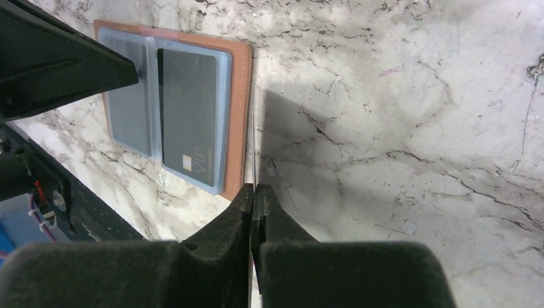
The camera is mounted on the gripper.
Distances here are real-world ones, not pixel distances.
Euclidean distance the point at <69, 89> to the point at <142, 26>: 6.6 centimeters.
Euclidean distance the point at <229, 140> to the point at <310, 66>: 7.0 centimeters.
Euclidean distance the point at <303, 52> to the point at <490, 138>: 9.1 centimeters.
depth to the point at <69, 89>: 18.7 centimeters.
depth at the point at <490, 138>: 11.8 centimeters.
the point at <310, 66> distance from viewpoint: 15.0 centimeters.
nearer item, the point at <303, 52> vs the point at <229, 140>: The point at <303, 52>.
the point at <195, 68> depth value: 18.0 centimeters.
